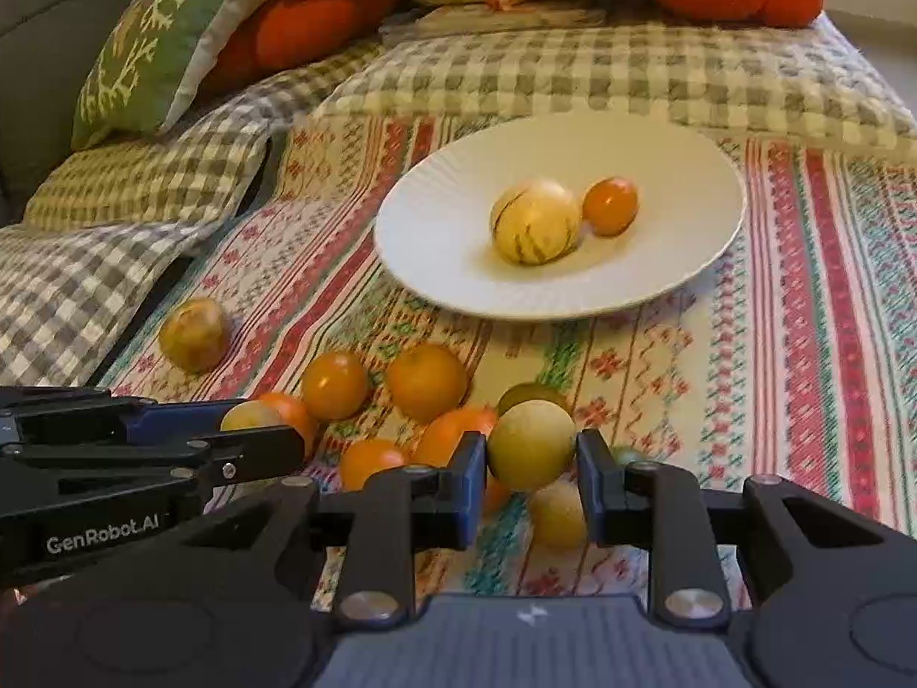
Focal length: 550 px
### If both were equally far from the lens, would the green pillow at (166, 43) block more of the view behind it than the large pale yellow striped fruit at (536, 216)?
Yes

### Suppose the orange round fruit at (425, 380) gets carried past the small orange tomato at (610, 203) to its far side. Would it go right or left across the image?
Right

